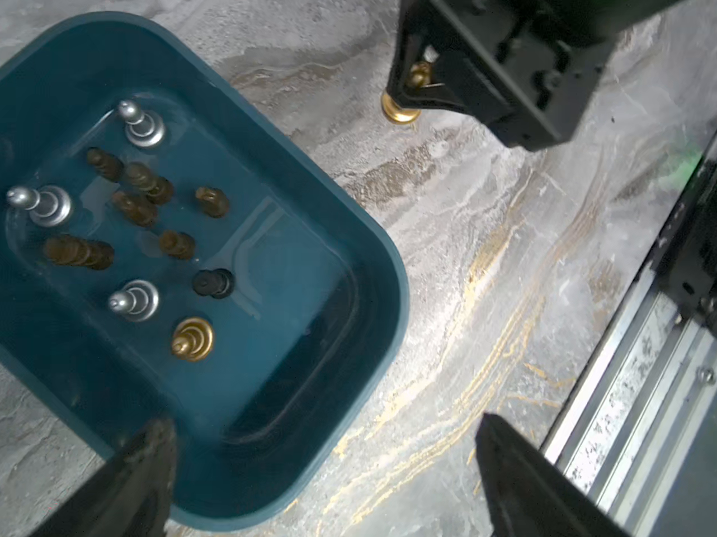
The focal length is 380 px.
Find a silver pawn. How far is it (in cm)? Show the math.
Position in the image: (145, 130)
Endpoints: (132, 100), (152, 146)
Apparent span = sqrt((152 - 132)^2 + (146 - 100)^2) = 50 px
True span: about 3.3 cm
Distance from the camera = focal length * true span / apparent span = 380 * 3.3 / 50 = 25.1 cm
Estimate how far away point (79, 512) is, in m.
0.065
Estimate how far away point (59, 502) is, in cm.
21.9
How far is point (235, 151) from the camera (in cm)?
25.7
